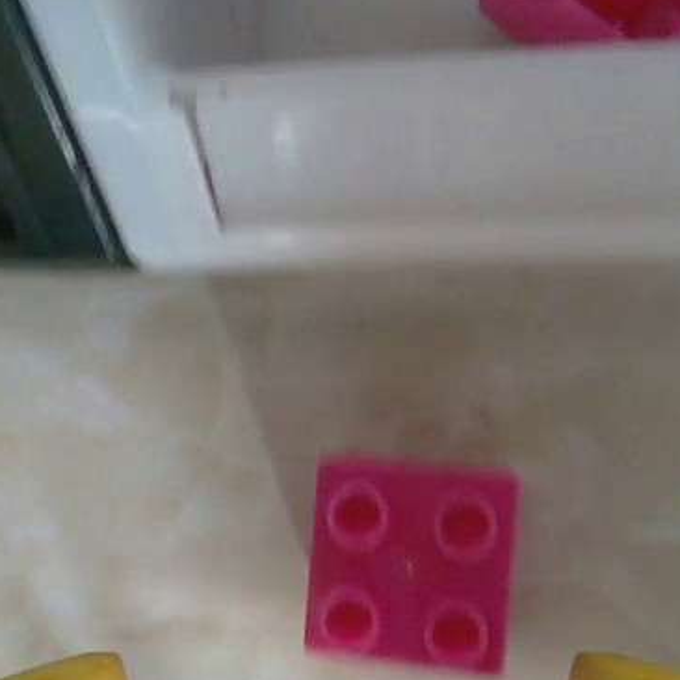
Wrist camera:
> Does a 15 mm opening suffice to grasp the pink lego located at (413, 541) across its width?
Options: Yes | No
No
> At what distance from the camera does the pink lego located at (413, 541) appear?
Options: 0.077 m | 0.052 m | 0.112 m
0.112 m
